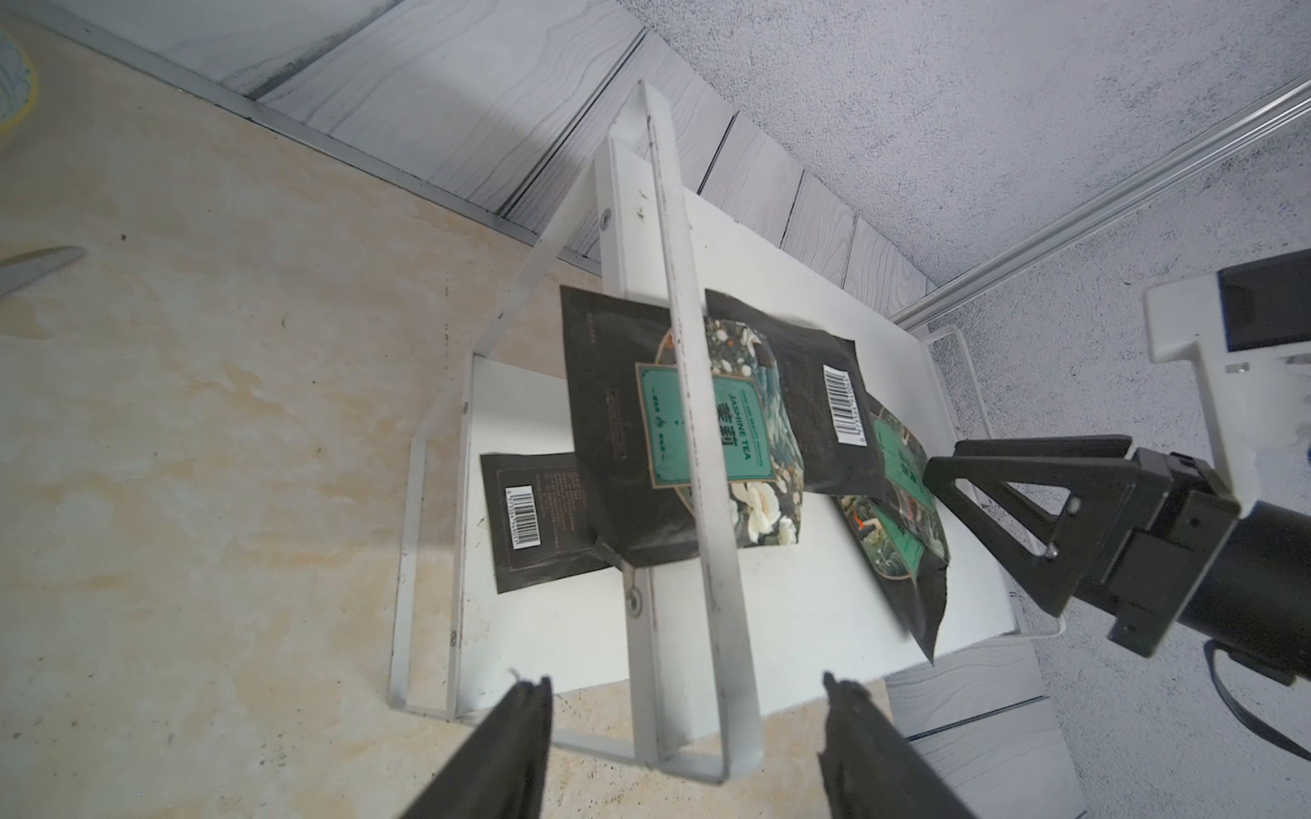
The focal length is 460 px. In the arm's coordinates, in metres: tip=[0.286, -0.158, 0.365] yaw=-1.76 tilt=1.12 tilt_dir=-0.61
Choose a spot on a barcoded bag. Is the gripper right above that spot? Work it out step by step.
Barcoded bag: pixel (826, 399)
Going straight down, the gripper lands at: (361, 697)
Gap right in the image ≈ 0.087 m
Gap up in the image ≈ 0.103 m
Image right, in the arm's axes = (cos(yaw), sin(yaw)) = (cos(-1.76), sin(-1.76)) = (-0.188, -0.982)
Image up, in the arm's axes = (-sin(yaw), cos(yaw)) = (0.982, -0.188)
Move = gap right × image right + gap up × image up = 0.087 × (-0.188, -0.982) + 0.103 × (0.982, -0.188) = (0.085, -0.105) m
New position = tip + move = (0.286, -0.158) + (0.085, -0.105) = (0.371, -0.263) m
Distance to move = √(0.085² + (-0.105)²) = 0.135 m
Lined up (within 0.02 m)? 0.135 ≥ 0.02, so no
